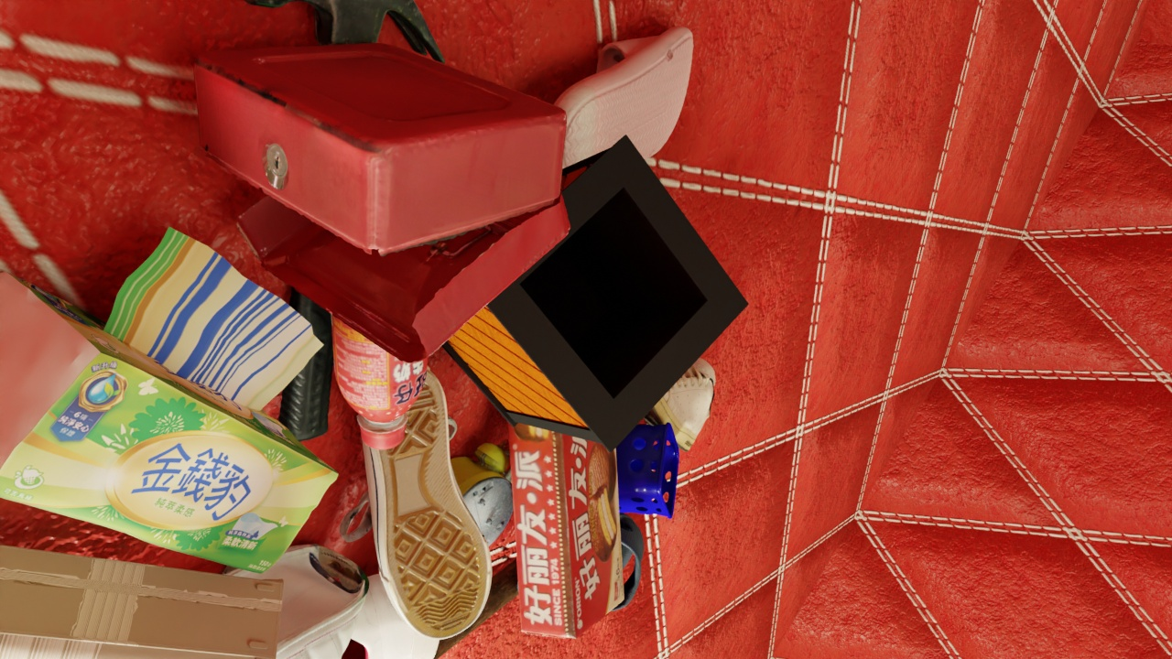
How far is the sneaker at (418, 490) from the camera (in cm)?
68.1
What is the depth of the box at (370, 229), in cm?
43.1
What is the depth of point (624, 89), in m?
0.670
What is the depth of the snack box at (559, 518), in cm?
80.5
